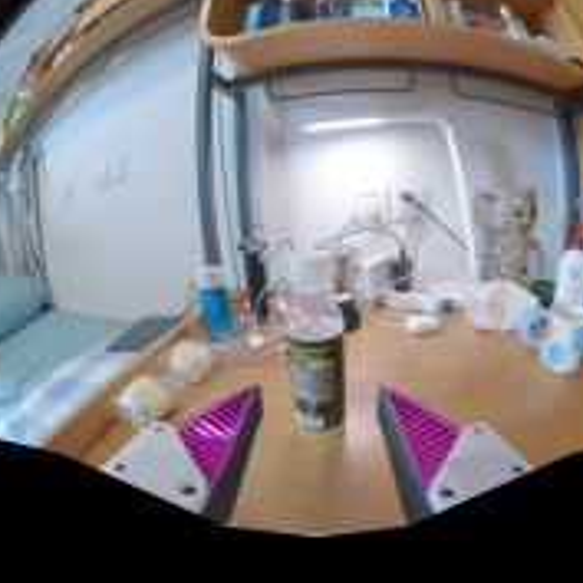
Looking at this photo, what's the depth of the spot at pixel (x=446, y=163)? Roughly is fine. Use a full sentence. The spot at pixel (x=446, y=163) appears at a camera distance of 0.55 m.
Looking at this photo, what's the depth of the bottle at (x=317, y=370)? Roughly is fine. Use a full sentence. The bottle at (x=317, y=370) appears at a camera distance of 0.26 m.
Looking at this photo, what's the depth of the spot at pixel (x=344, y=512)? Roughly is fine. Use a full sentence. The spot at pixel (x=344, y=512) appears at a camera distance of 0.20 m.
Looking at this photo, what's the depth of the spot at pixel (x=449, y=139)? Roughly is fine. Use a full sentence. The spot at pixel (x=449, y=139) appears at a camera distance of 0.52 m.
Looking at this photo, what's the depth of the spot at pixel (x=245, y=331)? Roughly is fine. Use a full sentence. The spot at pixel (x=245, y=331) appears at a camera distance of 0.57 m.
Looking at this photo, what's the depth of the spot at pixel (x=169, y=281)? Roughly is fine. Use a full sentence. The spot at pixel (x=169, y=281) appears at a camera distance of 0.96 m.
